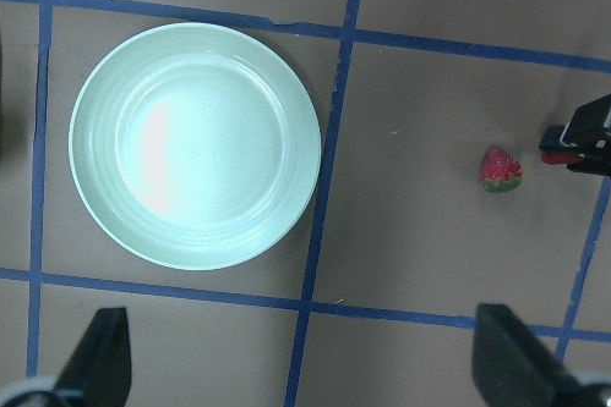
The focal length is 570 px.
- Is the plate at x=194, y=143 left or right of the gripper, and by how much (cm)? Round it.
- 7cm to the left
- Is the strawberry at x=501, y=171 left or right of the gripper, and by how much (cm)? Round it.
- 17cm to the right
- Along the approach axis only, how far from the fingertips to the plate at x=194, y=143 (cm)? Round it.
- 31cm
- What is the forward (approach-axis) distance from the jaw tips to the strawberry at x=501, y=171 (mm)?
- 300mm
